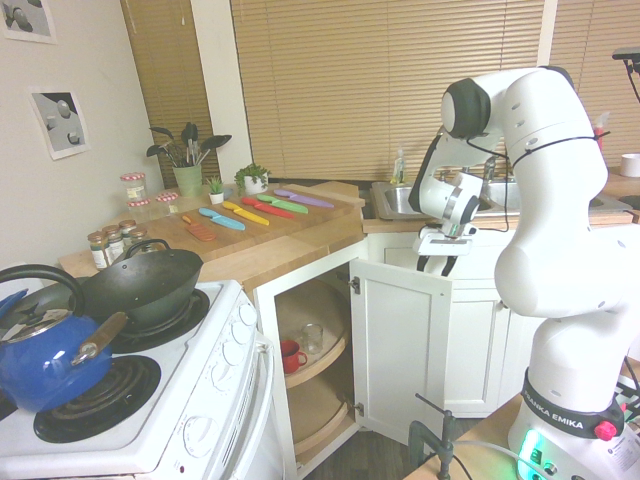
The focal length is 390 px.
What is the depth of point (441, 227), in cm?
113.6
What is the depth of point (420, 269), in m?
1.21
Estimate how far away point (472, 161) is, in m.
0.85
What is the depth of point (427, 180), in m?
0.99
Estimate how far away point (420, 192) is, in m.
1.03
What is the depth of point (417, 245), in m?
1.15
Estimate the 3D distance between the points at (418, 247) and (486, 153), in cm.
38.1
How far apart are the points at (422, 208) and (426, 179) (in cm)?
9.4
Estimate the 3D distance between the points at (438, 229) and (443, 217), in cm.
11.3
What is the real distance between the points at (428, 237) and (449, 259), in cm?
14.5
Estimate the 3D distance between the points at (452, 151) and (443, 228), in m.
0.32
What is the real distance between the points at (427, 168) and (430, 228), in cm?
23.3
